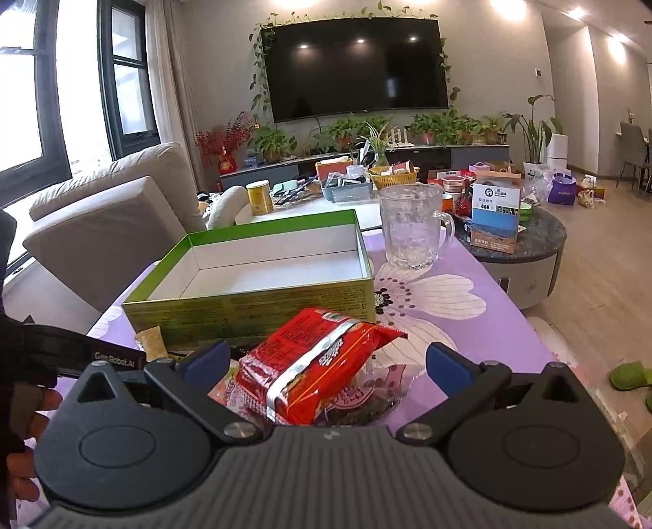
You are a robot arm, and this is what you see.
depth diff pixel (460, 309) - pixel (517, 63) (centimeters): -179.7
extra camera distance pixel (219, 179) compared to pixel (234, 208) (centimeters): 133.2
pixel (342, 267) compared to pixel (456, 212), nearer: pixel (342, 267)
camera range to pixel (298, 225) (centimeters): 45.0
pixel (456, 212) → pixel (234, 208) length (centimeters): 82.3
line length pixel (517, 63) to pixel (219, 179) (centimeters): 321.7
